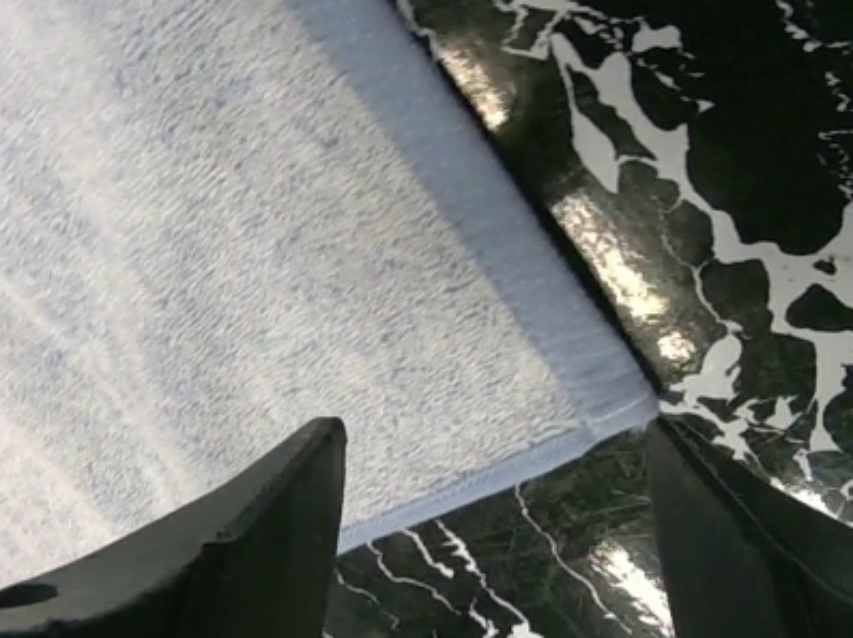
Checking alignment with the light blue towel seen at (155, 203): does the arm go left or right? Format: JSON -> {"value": "left"}
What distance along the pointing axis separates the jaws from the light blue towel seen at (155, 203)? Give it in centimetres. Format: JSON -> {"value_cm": 6}
